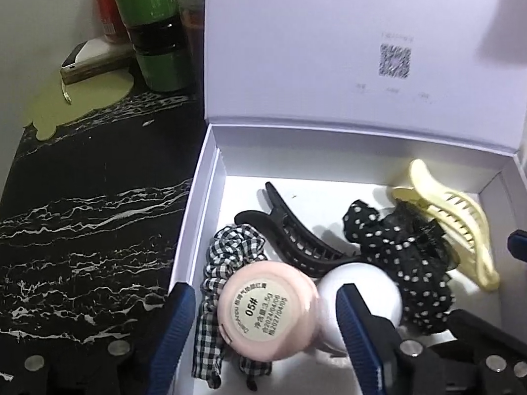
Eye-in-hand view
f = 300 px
As seen in the photo, which lies farther from the camera: the round pink compact or the black-and-white gingham scrunchie at (x=239, y=245)? The black-and-white gingham scrunchie
Ignore everything else; how wide is the round pink compact? (in inches) 1.9 inches
Depth estimate for the box lid, please. (in inches) 5.5 inches
Work out how far the round pink compact at (x=266, y=312) is from the box lid at (x=354, y=9). (in inches) 6.6 inches
